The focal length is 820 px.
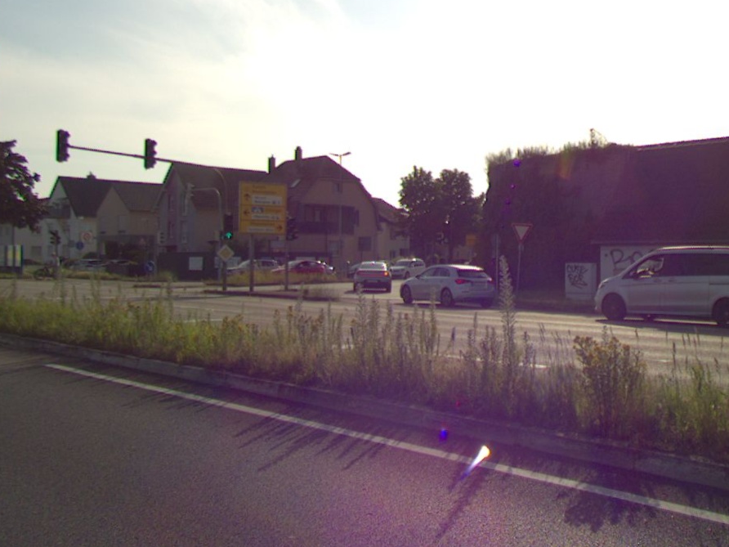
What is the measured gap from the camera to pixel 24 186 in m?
79.5

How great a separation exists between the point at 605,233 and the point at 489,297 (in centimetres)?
822

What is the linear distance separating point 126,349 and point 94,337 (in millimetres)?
960

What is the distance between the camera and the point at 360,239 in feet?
250

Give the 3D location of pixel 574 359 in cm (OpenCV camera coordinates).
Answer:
(299, 118, 1129)

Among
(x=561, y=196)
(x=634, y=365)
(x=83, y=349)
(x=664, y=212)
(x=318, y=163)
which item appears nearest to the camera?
(x=634, y=365)

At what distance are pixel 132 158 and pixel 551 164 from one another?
18.3 metres

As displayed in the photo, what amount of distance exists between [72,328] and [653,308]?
13428mm

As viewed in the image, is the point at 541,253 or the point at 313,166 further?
the point at 313,166

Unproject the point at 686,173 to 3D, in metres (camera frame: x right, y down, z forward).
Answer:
(13.09, -3.92, 31.47)

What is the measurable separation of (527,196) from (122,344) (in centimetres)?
2961

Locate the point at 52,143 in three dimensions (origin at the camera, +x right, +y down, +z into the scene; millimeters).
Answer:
(-11328, -4732, 32067)

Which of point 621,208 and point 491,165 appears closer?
point 621,208

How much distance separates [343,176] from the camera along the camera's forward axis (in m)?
75.4

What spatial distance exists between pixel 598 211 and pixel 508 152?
6398mm

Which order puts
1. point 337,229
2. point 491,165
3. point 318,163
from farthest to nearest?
point 318,163 > point 337,229 > point 491,165

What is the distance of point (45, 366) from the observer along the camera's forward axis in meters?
11.1

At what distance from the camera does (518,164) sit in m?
39.4

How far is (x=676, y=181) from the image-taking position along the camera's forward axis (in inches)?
1245

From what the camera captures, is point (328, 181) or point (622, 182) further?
point (328, 181)

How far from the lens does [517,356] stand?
11449mm

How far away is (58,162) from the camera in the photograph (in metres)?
32.2

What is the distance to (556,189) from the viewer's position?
122 feet
